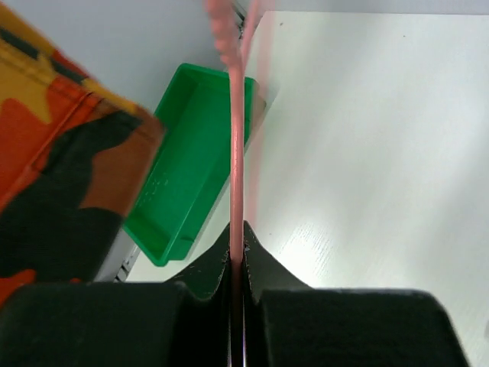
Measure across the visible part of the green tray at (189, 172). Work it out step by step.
Real size ≈ 38.4 cm
Edge pixels: (159, 265), (212, 69)
Apparent size = √((212 - 159)² + (265 - 69)²) = 203 px
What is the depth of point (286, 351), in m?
0.030
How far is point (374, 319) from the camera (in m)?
0.032
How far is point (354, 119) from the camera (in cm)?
45.2
